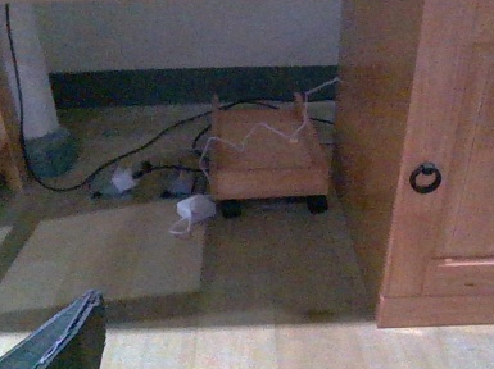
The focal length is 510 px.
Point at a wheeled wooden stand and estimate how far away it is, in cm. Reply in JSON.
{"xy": [273, 167], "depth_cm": 115.8}
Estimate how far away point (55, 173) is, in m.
1.284
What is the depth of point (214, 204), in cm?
113.3
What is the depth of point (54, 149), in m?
1.257
